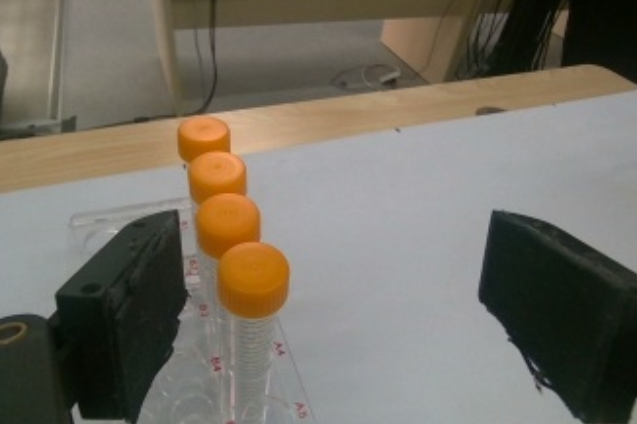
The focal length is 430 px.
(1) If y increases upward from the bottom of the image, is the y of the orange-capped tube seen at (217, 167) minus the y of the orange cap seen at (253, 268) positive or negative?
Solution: positive
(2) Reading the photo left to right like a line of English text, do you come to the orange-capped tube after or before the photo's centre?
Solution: before
